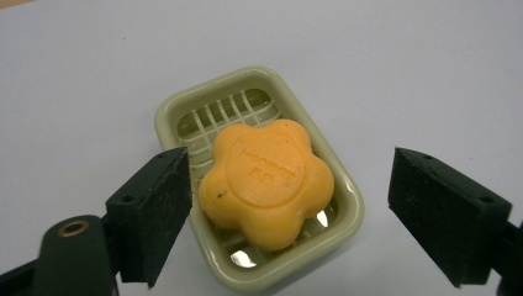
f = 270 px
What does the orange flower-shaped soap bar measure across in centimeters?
5.7 cm
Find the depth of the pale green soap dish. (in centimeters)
18.5 cm
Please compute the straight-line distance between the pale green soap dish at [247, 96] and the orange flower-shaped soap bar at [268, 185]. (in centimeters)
8.6 cm
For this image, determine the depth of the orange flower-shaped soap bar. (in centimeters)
11.7 cm
